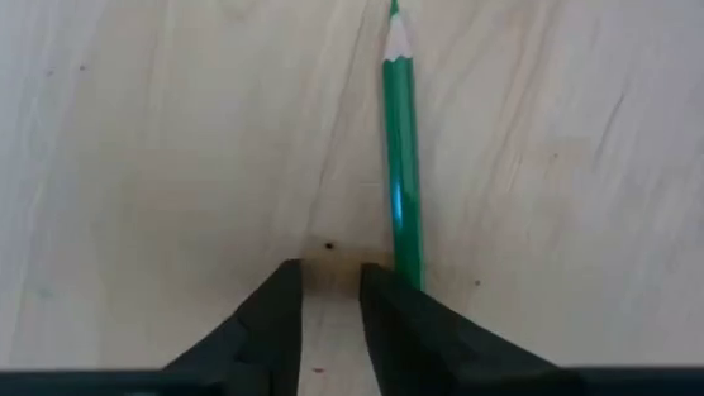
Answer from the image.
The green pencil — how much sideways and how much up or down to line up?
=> Move 0.9 centimeters right and 4.0 centimeters up.
